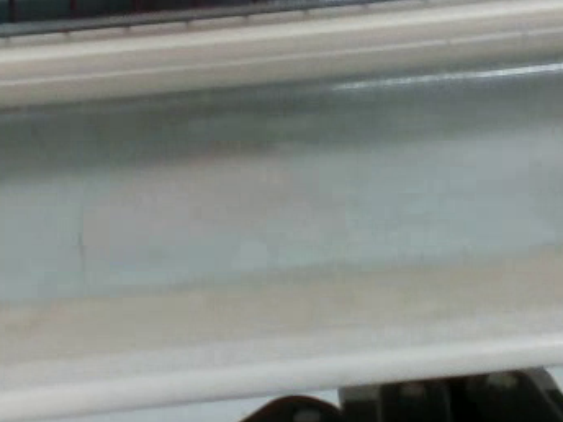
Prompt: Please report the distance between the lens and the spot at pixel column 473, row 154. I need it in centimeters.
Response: 40.4

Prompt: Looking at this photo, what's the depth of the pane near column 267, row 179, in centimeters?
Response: 40.2

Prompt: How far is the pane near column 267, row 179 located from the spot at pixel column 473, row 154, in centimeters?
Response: 8.4

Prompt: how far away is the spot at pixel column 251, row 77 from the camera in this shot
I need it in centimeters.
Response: 39.6

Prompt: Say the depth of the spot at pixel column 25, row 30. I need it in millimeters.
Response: 371

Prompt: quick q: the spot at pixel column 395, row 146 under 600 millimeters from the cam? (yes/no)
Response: yes

